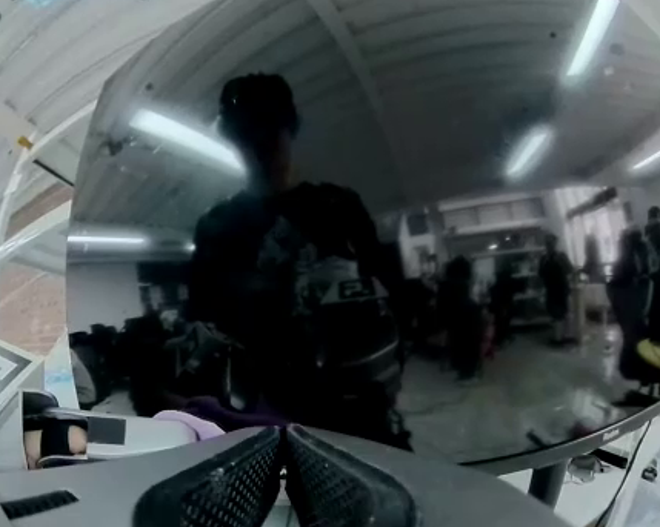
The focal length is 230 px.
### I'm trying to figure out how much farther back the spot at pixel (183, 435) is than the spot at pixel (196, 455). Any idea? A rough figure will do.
57 mm.

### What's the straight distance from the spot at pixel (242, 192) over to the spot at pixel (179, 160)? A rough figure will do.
95 mm.

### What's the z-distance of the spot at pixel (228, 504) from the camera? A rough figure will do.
49 mm.

